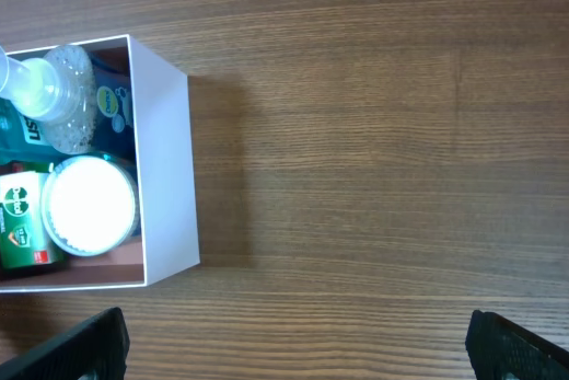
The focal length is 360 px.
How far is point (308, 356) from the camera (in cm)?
34.0
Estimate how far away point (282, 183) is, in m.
0.342
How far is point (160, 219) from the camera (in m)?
0.285
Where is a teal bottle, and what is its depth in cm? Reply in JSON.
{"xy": [1, 138], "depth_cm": 25.4}
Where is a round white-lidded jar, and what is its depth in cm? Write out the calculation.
Location: (89, 192)
Edges: (87, 156), (93, 255)
Size in pixels = √((93 − 87)² + (255 − 156)²) = 99 px
True size ≈ 8.0 cm
Depth = focal length × true size ÷ size in pixels = 360 × 8.0 ÷ 99 = 29.1 cm
